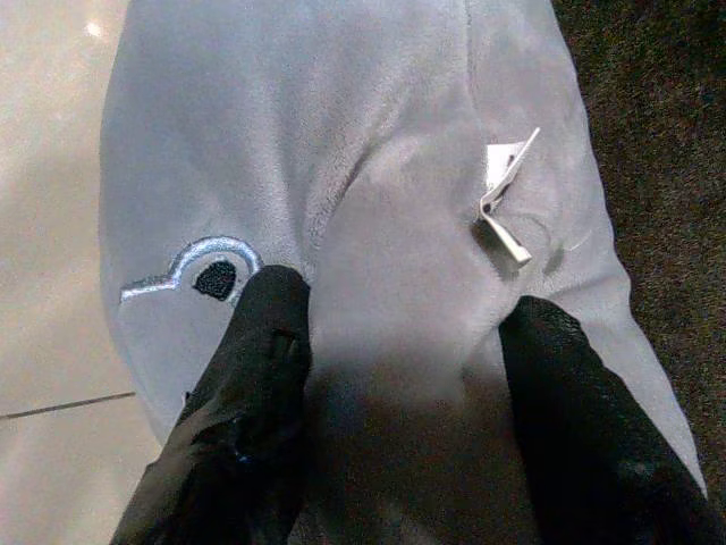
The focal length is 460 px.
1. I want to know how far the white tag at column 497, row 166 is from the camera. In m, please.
0.095
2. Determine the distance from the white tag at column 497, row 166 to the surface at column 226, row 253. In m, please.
0.061
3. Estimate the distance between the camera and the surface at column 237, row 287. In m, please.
0.103
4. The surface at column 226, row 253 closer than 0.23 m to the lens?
yes
